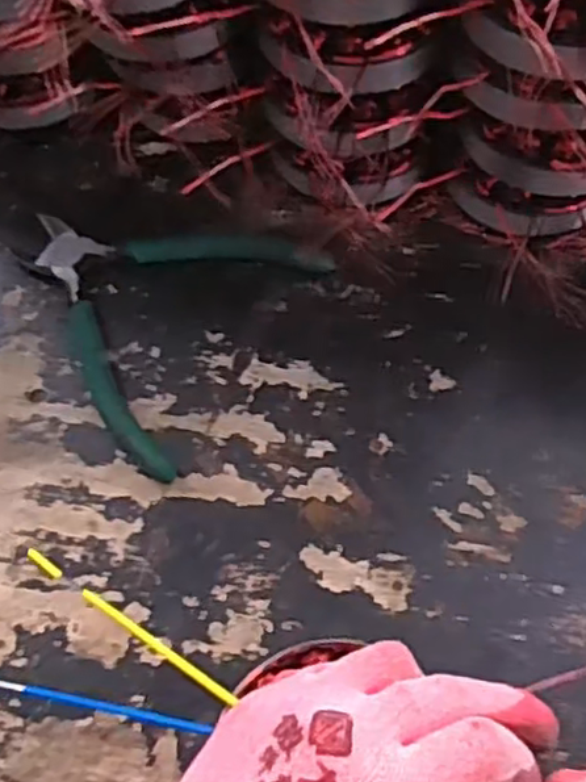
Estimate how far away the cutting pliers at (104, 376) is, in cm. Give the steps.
Edge pixels: (27, 267), (335, 267)
True size across the line of sight ~ 14.6 cm
Size in the image = 335 - 27 = 308 px
Focal length ~ 830 px
Depth = focal length * true size / size in the image = 830 * 14.6 / 308 = 39.3 cm
